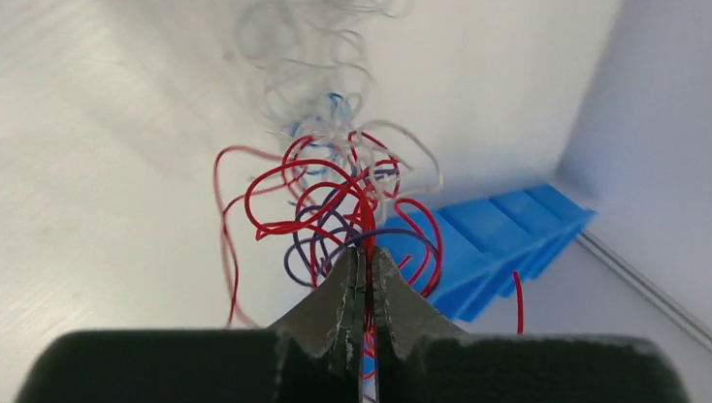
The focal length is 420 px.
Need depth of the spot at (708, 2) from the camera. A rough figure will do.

45 centimetres

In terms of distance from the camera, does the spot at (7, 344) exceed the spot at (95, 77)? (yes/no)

yes

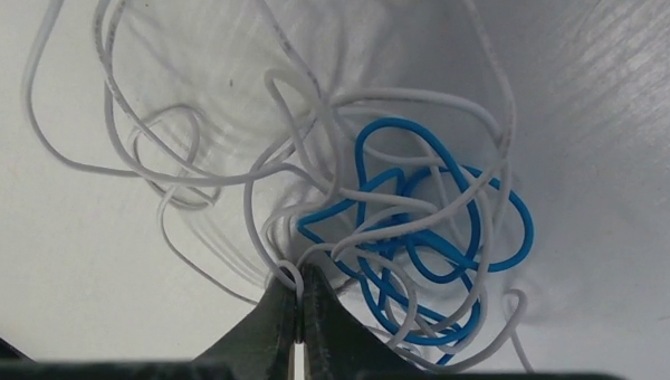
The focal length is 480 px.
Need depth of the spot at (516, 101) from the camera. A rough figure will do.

10 centimetres

